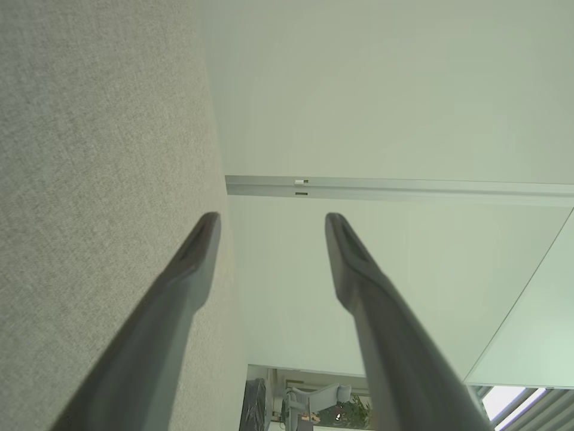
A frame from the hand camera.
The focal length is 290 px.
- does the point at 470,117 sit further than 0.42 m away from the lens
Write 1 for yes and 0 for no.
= 1
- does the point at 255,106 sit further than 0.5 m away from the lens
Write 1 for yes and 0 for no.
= 1
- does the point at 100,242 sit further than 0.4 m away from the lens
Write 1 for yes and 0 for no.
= 0
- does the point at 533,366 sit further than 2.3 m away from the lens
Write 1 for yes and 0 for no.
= 0
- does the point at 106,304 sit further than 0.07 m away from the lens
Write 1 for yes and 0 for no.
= 1
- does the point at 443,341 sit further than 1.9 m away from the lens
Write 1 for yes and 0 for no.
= 0
